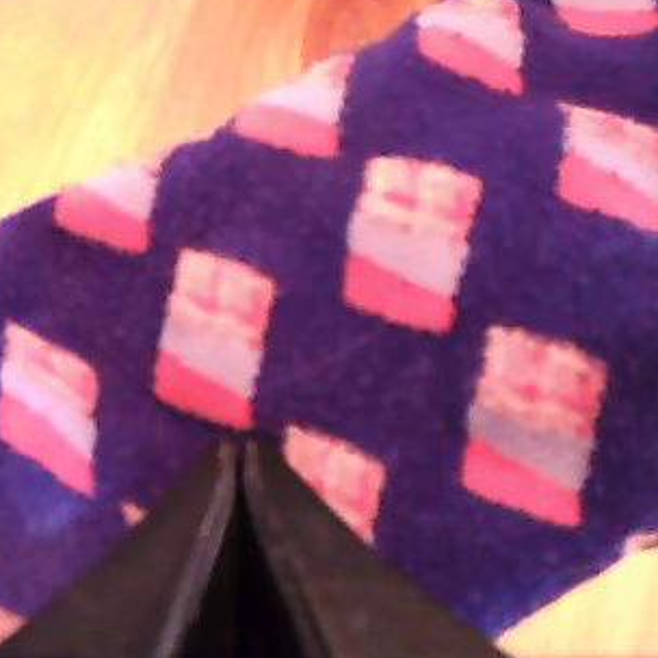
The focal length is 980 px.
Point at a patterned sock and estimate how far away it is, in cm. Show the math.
Pixel: (533, 269)
Edge pixels: (201, 141), (517, 620)
Size in the image = √((517 - 201)² + (620 - 141)²) = 574 px
Real size ≈ 7.3 cm
Depth = focal length × real size / size in the image = 980 × 7.3 / 574 = 12.5 cm
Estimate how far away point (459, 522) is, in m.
0.12
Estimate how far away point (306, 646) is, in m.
0.09
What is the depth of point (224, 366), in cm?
12.8
